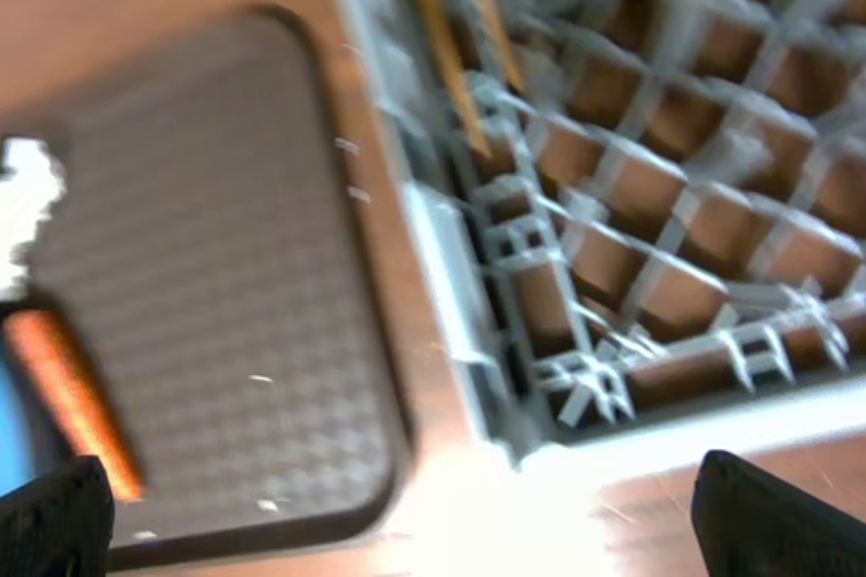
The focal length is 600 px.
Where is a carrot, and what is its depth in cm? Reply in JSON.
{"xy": [34, 333], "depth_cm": 36.7}
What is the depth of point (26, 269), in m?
0.397
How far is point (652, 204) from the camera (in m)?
0.280
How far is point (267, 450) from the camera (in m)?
0.344
